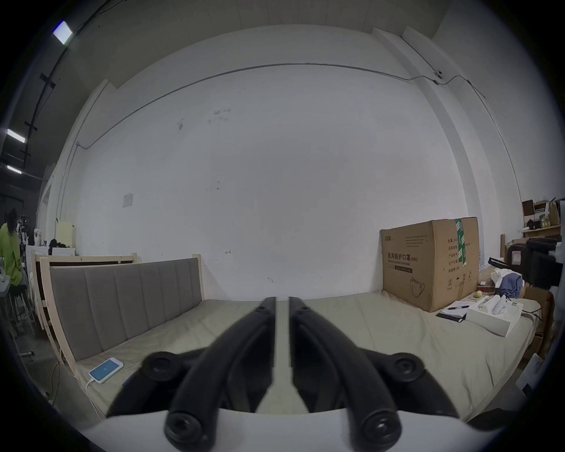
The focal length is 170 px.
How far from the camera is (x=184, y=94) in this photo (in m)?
1.545

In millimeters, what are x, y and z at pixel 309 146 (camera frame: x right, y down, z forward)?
(235, -703, 1354)

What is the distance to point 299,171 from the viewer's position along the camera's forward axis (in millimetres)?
1333

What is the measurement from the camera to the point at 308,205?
1299 millimetres

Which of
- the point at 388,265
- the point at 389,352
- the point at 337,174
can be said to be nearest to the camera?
the point at 389,352

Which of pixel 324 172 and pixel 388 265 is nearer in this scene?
pixel 388 265

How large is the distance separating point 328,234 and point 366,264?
0.411 meters

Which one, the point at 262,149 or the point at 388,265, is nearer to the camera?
the point at 388,265

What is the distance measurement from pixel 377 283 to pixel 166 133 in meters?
2.700

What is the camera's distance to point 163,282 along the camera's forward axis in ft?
2.567

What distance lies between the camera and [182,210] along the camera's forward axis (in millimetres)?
1350

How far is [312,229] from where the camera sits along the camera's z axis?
127.7 cm

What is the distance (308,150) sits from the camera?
1351 mm

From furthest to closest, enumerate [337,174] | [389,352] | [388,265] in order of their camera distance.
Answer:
1. [337,174]
2. [388,265]
3. [389,352]

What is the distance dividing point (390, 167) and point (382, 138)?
0.336 metres

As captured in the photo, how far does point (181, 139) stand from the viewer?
4.741 feet

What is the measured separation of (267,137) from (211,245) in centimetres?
107.4

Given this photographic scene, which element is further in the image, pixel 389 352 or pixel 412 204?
pixel 412 204

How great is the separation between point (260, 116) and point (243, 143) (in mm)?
348

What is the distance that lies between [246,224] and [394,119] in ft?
6.442

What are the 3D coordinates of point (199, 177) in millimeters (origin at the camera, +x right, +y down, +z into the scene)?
(-762, -453, 1377)

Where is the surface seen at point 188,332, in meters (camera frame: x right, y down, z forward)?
(-0.470, 0.529, 0.638)

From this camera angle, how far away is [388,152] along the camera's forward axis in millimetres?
1314
